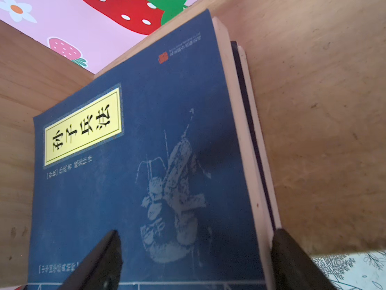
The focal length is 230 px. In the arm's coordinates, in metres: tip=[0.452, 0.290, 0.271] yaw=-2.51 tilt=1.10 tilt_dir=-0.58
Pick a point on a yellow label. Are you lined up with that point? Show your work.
Yellow label: at (83, 127)
Spot straight below the gripper: (209, 246)
Gap right in the picture ≈ -0.098 m
Gap up in the picture ≈ 0.073 m
Picture right, in the arm's axes = (cos(yaw), sin(yaw)) = (cos(-2.51), sin(-2.51)) = (-0.807, -0.590)
Picture up, in the arm's axes = (-sin(yaw), cos(yaw)) = (0.590, -0.807)
Move = gap right × picture right + gap up × picture up = -0.098 × (-0.807, -0.590) + 0.073 × (0.590, -0.807) = (0.122, -0.001) m
Target = tip + move = (0.452, 0.290) + (0.122, -0.001) = (0.574, 0.289) m
Distance to move = √(0.122² + (-0.001)²) = 0.122 m
Lined up (within 0.02 m)? 0.122 ≥ 0.02, so no
